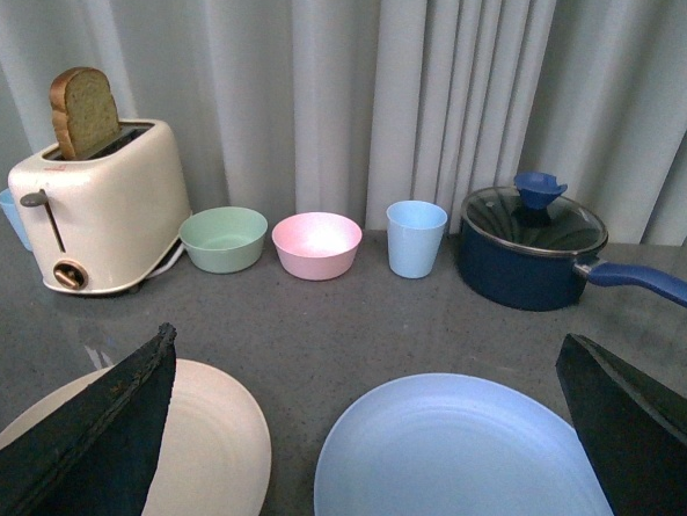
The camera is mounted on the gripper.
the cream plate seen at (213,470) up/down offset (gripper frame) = 26.3 centimeters down
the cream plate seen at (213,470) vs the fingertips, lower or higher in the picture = lower
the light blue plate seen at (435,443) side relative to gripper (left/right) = right
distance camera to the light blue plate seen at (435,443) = 38.6 centimeters
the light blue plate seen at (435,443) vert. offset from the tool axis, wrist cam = 26.9 centimeters down
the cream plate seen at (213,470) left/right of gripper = left
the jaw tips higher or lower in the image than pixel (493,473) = higher
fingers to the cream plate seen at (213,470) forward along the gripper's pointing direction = 14.5 centimeters
